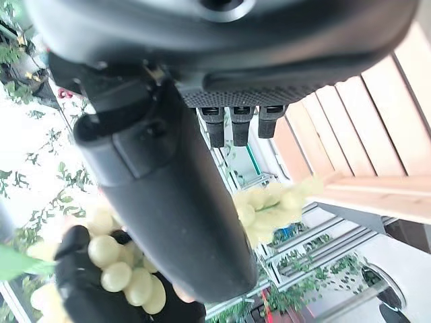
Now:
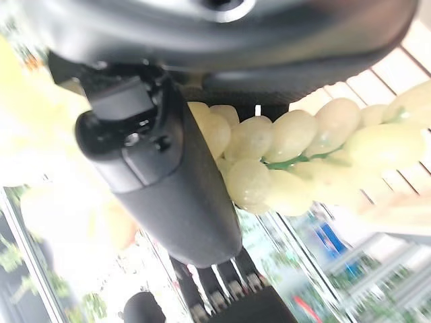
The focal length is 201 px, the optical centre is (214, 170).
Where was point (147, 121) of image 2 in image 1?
moved
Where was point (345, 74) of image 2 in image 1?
on the gripper
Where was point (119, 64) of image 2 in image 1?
on the gripper
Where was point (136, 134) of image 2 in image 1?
moved
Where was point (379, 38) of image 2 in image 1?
on the gripper
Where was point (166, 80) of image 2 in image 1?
on the gripper
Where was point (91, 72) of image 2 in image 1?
on the gripper
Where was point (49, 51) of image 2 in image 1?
on the gripper
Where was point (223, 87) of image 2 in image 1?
on the gripper
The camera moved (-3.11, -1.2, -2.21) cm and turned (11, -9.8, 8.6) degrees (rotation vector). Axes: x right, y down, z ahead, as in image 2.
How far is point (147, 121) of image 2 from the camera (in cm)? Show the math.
In image 1: it moved, so can't triangulate
Depth ≈ 5.5 cm
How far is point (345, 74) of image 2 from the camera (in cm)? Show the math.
In image 1: it moves with the camera, so can't triangulate
Depth ≈ 6.3 cm
